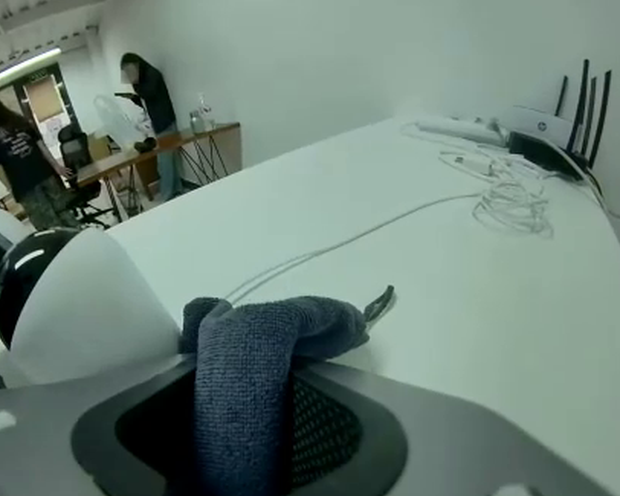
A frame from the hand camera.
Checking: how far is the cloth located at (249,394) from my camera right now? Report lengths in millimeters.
I'd say 71 millimeters.

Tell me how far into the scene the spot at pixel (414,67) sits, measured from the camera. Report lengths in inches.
It's 25.2 inches away.

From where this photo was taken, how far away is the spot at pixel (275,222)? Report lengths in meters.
0.260 meters, roughly.

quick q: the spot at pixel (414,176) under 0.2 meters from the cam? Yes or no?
No

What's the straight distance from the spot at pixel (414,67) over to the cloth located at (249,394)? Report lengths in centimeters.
Just about 93.1 centimeters.

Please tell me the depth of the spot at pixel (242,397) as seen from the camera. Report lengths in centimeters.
It's roughly 7.0 centimeters from the lens.

